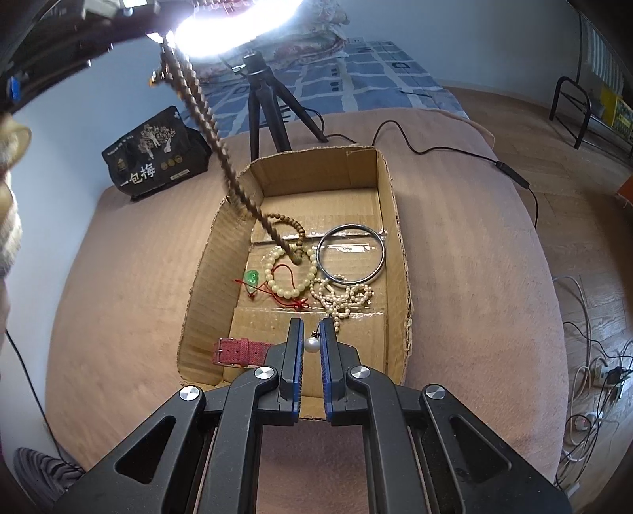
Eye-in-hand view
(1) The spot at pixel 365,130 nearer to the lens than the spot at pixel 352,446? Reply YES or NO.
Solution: NO
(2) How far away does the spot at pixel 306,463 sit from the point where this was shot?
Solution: 16.0 cm
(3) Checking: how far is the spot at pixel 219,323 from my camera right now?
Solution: 22.1 cm
